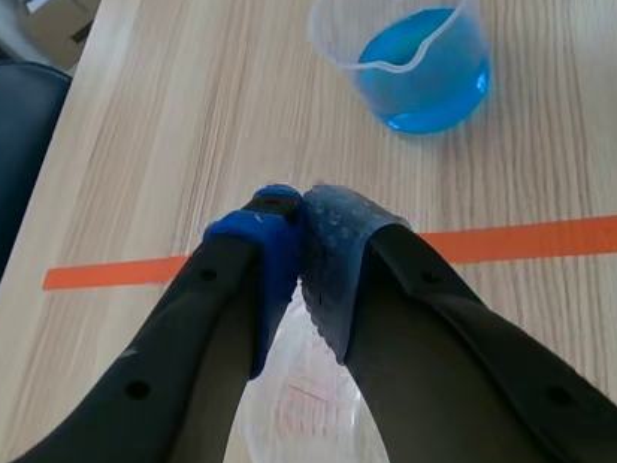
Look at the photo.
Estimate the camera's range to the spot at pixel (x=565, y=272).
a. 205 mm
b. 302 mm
b.
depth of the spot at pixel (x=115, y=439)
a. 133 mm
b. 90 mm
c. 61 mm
c.
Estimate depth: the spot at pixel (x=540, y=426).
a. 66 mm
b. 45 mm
a.
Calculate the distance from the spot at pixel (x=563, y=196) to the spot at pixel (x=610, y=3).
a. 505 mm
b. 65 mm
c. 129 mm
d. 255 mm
c.
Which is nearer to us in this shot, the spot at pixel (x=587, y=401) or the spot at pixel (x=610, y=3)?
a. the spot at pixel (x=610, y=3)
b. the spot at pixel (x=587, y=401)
b.
